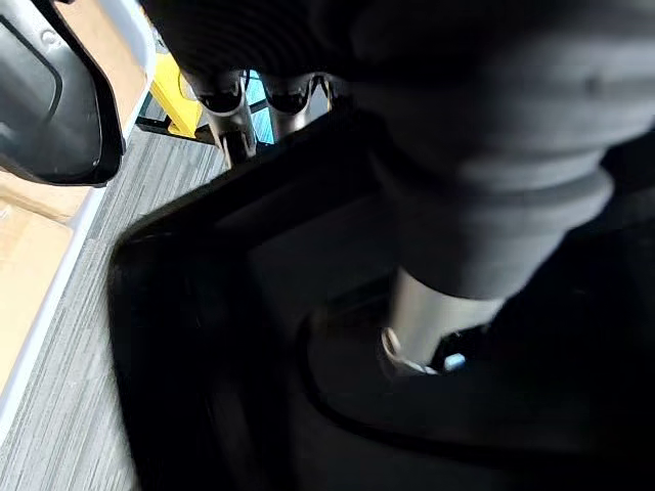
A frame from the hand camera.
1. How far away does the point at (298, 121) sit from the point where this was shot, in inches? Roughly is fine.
5 inches
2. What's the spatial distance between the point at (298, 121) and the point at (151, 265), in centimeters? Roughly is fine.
9 centimeters
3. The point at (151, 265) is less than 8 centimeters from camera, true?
No
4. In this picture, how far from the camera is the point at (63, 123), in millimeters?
235 millimeters
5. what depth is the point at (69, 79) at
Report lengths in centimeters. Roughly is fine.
23 centimeters
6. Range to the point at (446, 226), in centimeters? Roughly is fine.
6 centimeters
